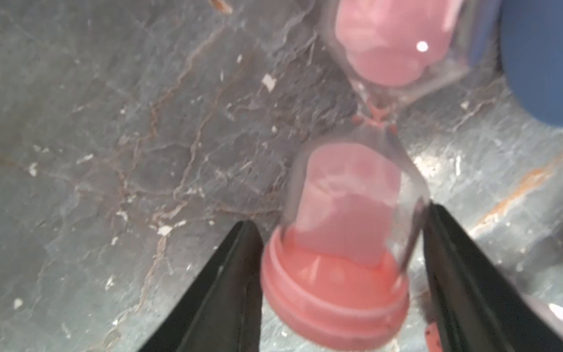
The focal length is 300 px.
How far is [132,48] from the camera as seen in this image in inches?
3.71

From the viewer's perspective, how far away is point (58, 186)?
103 mm

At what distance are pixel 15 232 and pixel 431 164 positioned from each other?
0.139 metres

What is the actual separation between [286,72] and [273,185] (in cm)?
3.6

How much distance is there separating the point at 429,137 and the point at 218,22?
0.258ft

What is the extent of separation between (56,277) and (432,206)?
0.122 metres

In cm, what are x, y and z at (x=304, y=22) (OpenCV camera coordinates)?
(0.8, -4.7, 9.3)

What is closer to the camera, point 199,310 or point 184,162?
point 199,310

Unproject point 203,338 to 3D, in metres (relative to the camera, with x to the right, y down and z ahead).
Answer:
(-0.015, 0.030, 0.067)

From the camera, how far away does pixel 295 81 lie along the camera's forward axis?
0.097m

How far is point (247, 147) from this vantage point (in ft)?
0.332

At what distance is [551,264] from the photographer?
10.9 centimetres

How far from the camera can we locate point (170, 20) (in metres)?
0.093

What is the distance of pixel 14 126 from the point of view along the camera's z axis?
98mm

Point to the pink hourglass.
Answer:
(387,8)

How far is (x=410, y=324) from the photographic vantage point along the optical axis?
0.374ft
